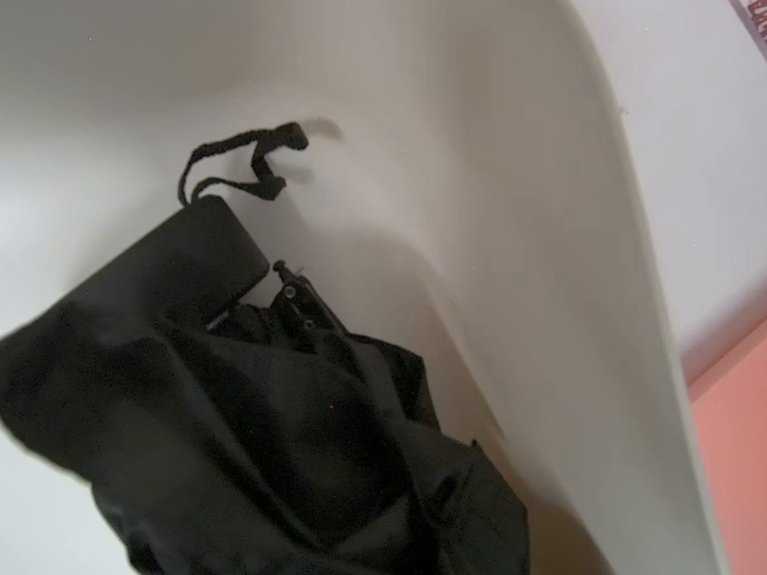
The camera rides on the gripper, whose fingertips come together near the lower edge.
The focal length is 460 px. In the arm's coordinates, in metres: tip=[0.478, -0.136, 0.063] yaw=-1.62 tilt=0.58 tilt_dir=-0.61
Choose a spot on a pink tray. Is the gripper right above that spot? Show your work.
Pink tray: pixel (751, 403)
Where the gripper would land: (281, 479)
Gap right in the image ~ 0.206 m
Gap up in the image ~ 0.010 m
Image right, in the arm's axes = (cos(yaw), sin(yaw)) = (cos(-1.62), sin(-1.62)) = (-0.049, -0.999)
Image up, in the arm's axes = (-sin(yaw), cos(yaw)) = (0.999, -0.049)
Move = gap right * image right + gap up * image up = 0.206 * (-0.049, -0.999) + 0.010 * (0.999, -0.049) = (0.000, -0.206) m
Target = tip + move = (0.478, -0.136) + (0.000, -0.206) = (0.478, -0.342) m
Distance to move = sqrt(0.000**2 + (-0.206)**2) = 0.206 m
Lined up (within 0.02 m)? 0.206 >= 0.02, so no
